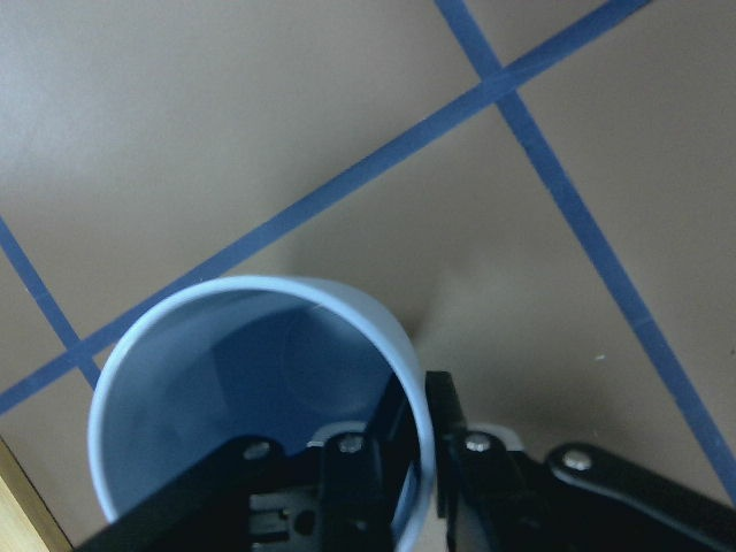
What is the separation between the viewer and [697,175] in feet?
0.704

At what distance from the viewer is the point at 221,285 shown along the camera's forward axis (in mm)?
143

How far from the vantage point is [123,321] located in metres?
0.263

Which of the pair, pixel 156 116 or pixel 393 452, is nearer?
pixel 393 452

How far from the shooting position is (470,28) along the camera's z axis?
0.218m

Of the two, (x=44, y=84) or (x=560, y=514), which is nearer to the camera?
(x=560, y=514)

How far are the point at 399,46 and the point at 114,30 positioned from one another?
12.9 cm

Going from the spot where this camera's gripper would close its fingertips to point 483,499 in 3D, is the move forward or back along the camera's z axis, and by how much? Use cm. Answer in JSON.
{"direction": "back", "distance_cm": 6.9}

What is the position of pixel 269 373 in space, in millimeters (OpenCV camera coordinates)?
(-43, 40, 217)

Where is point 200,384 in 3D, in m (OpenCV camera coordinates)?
(-0.058, 0.036, 0.177)

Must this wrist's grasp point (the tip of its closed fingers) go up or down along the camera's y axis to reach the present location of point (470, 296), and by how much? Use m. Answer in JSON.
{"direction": "up", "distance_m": 0.029}

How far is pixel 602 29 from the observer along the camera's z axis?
0.693ft

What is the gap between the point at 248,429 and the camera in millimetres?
196

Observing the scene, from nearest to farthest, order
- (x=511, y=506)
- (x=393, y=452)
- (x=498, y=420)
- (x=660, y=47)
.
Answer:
1. (x=511, y=506)
2. (x=393, y=452)
3. (x=660, y=47)
4. (x=498, y=420)

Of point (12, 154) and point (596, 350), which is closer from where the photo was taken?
point (596, 350)

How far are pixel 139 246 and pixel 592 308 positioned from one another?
0.208m

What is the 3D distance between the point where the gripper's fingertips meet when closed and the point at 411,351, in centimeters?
5.3

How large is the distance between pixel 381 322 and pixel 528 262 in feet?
0.295

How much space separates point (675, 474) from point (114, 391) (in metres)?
0.229

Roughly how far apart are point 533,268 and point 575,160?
0.048m

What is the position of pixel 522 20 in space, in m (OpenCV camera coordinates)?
(0.058, -0.102, 0.215)

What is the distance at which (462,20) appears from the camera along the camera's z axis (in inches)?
8.59

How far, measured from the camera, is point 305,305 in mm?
223

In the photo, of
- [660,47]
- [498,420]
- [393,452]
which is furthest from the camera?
[498,420]

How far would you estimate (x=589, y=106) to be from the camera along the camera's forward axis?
21.6 cm

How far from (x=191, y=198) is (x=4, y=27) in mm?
118

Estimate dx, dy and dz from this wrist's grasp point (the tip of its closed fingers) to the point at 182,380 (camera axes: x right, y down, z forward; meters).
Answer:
(-0.072, -0.006, 0.008)
